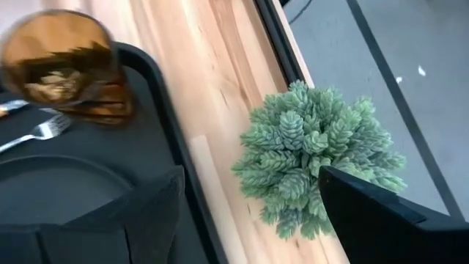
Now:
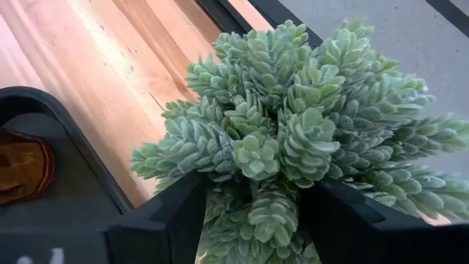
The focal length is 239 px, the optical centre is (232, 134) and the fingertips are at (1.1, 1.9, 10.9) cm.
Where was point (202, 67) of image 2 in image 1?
[296, 96]
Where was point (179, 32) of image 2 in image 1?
[252, 55]
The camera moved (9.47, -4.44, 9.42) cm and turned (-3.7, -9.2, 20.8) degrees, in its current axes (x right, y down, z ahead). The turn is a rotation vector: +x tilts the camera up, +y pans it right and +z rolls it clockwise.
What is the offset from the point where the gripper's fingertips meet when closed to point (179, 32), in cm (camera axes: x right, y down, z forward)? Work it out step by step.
Same point in image 1: (252, 55)
Lens distortion: small
Without the rotation = (252, 55) rotated by (3.7, 9.2, -20.8) degrees = (258, 27)
Shift in x = 258 - 179 = 79 px
Pixels from centre = 258 - 232 = 26 px
Depth = (focal length × move right - pixels from centre × move ahead) / shift = (239 × 9.47 - 26 × 9.42) / 79 = (2263.33 - 244.92) / 79 = 2018.41 / 79 = 25.5 cm
Right of the camera = (x - centre x) × depth / focal length = (179 - 232) × 25.5 / 239 = -5.7 cm
Down from the camera = (y - centre y) × depth / focal length = (32 - 134) × 25.5 / 239 = -10.9 cm
From the fingertips = (right, down, depth) - fingertips = (-5.7, -10.9, 25.5) - (1.1, 1.9, 10.9) = (-6.8, -12.8, 14.6) cm
Between the fingers? no
